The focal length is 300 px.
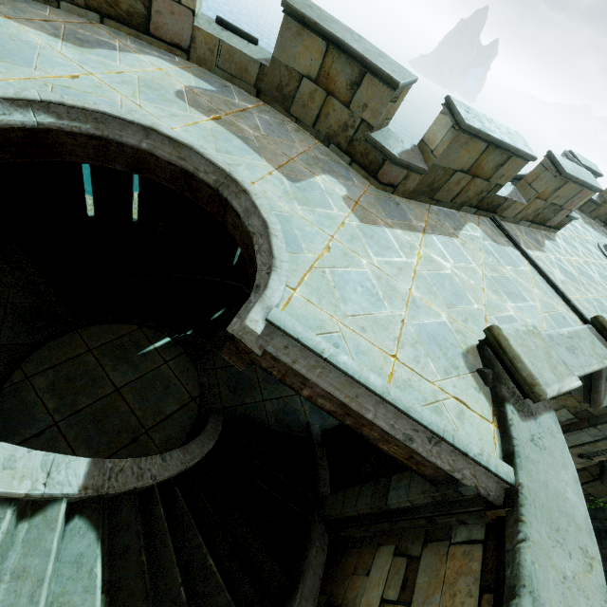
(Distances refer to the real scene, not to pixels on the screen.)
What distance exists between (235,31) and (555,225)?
9.35 meters

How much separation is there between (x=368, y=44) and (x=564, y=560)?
678 cm

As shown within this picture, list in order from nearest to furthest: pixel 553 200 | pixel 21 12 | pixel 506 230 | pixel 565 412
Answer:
pixel 21 12 < pixel 506 230 < pixel 553 200 < pixel 565 412

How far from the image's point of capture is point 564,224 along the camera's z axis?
28.9ft

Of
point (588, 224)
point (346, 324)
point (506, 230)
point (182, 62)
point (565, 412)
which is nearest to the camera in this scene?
point (346, 324)

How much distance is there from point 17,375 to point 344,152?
7068mm

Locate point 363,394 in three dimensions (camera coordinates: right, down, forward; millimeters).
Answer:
(534, 804, 2693)

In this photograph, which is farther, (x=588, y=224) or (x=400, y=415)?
(x=588, y=224)

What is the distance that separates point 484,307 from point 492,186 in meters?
3.29

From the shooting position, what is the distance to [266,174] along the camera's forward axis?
420 centimetres

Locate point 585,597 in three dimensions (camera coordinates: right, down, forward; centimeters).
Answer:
(209, 218, 225)

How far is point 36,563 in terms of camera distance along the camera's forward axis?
2018 millimetres

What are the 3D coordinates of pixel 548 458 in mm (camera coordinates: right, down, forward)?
(2400, 1518, 2971)

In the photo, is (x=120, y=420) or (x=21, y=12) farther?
(x=120, y=420)

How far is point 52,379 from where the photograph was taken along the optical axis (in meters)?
5.55

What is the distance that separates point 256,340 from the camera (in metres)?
2.62

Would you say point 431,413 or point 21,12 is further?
point 21,12

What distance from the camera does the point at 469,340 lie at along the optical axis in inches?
152

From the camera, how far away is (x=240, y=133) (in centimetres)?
458

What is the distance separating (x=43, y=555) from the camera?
2.05m

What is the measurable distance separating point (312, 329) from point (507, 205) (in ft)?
22.1

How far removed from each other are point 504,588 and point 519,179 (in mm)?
13158

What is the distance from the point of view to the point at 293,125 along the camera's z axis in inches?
221
